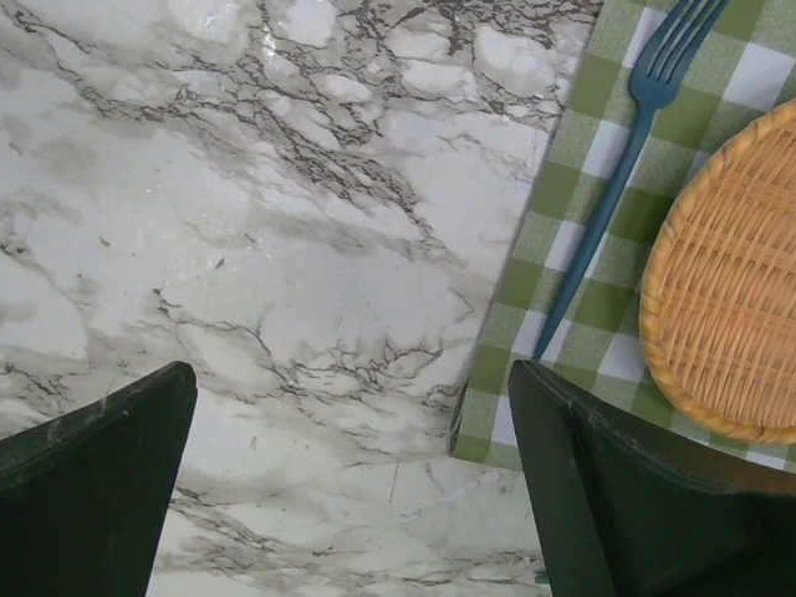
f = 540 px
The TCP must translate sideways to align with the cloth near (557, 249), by 9.5 cm to the right.
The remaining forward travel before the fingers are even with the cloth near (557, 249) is 10.8 cm.
